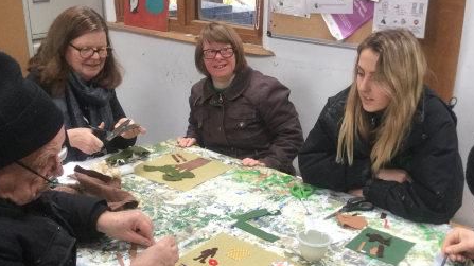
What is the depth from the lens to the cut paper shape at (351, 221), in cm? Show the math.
Edge pixels: (336, 217), (367, 222)
Physical span across the view: about 10.2 cm
Span in pixels = sqrt((367 - 336)^2 + (222 - 217)^2) = 31 px
Focal length: about 470 px
Distance = focal length * physical span / span in pixels = 470 * 10.2 / 31 = 154.6 cm
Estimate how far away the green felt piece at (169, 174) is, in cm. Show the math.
Edge pixels: (146, 171), (190, 171)
Physical span across the view: about 17.6 cm
Span in pixels = 190 - 146 = 44 px
Distance = focal length * physical span / span in pixels = 470 * 17.6 / 44 = 188.0 cm
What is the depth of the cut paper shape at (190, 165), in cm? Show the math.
Edge pixels: (178, 169), (207, 159)
Physical span across the view: about 13.1 cm
Span in pixels = sqrt((207 - 178)^2 + (169 - 159)^2) = 31 px
Distance = focal length * physical span / span in pixels = 470 * 13.1 / 31 = 198.6 cm
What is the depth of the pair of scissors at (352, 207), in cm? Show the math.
Edge pixels: (325, 217), (374, 206)
Physical span across the view: about 17.1 cm
Span in pixels = sqrt((374 - 325)^2 + (217 - 206)^2) = 50 px
Distance = focal length * physical span / span in pixels = 470 * 17.1 / 50 = 160.7 cm
